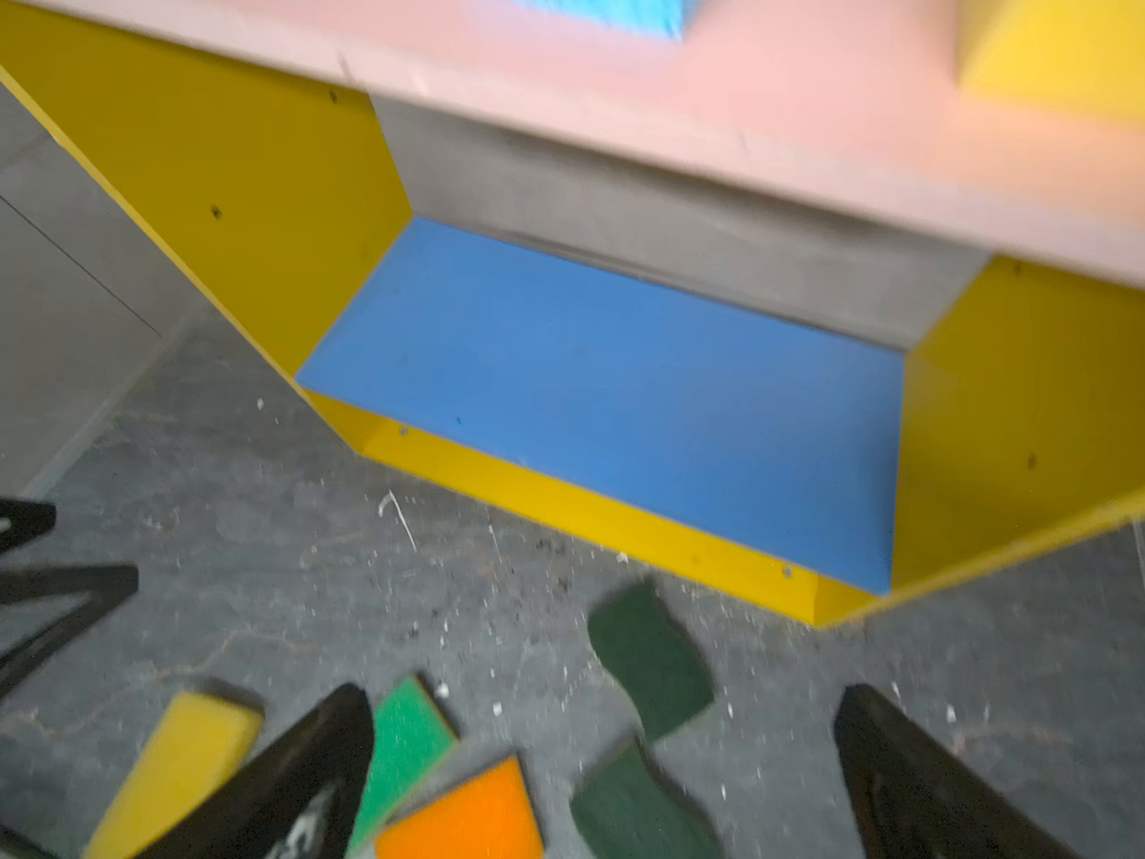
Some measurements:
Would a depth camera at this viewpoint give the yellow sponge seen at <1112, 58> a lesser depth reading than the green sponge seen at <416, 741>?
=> Yes.
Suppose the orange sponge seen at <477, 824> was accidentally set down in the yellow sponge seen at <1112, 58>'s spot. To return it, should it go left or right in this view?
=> Left.
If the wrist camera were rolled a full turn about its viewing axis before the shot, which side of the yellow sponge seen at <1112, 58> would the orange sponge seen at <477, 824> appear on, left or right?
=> Left.
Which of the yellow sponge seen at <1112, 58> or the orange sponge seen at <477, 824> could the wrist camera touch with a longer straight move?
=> The orange sponge.
